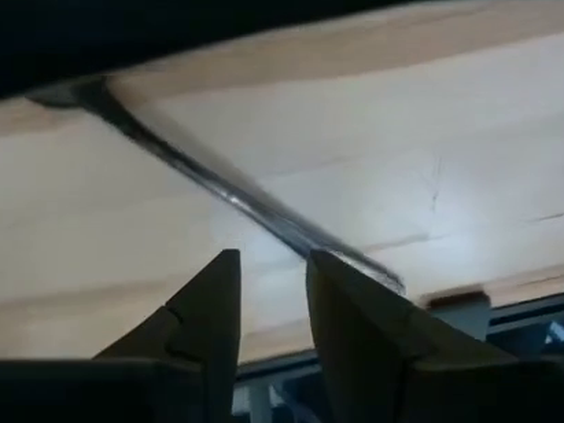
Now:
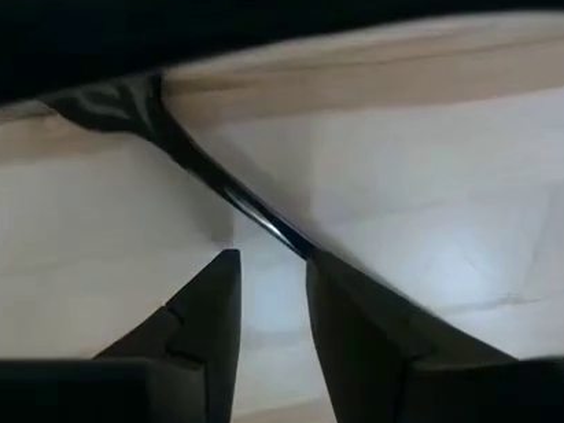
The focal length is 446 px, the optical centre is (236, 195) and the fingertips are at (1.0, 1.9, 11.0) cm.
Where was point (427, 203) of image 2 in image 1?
[339, 159]
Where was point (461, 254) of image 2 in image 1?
[373, 200]
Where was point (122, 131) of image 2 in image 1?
[75, 107]
